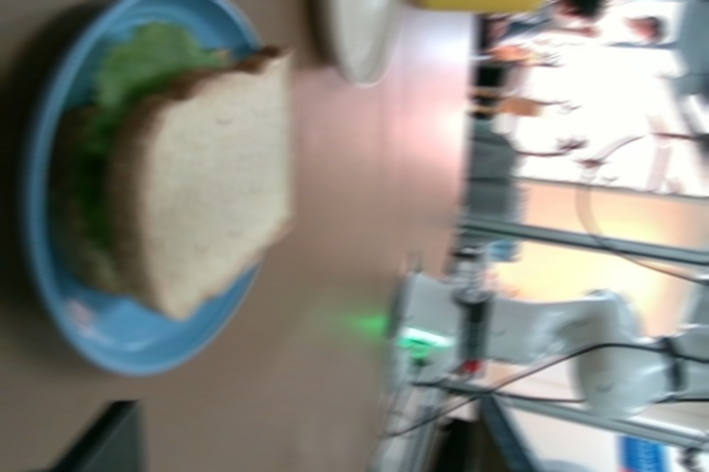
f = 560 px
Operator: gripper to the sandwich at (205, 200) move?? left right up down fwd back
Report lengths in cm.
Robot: Left 5.2 centimetres / up 5.4 centimetres / forward 8.6 centimetres.
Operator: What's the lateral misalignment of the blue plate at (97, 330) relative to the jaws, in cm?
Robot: Left 11.1 centimetres.
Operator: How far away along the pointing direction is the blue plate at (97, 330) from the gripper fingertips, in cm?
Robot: 10.5 centimetres.
